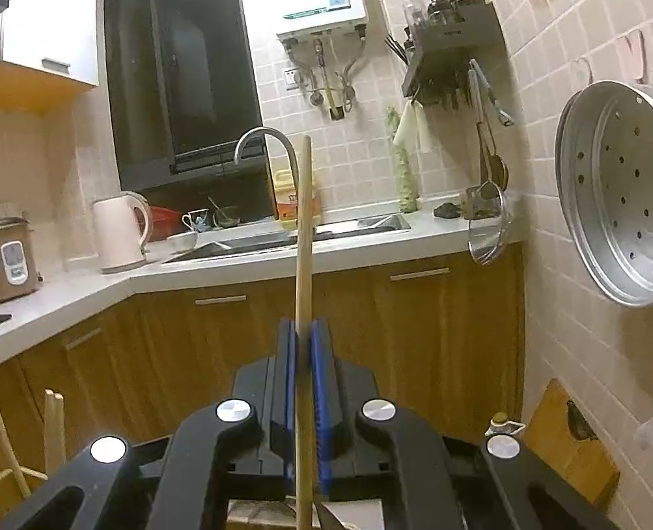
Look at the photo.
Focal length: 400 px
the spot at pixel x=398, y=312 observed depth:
967 millimeters
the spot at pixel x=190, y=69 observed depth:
1509 millimeters
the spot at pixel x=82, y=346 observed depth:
799 millimeters
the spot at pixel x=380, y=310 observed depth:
969 millimeters
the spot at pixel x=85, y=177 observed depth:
1360 millimeters
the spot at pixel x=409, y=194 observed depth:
1392 millimeters
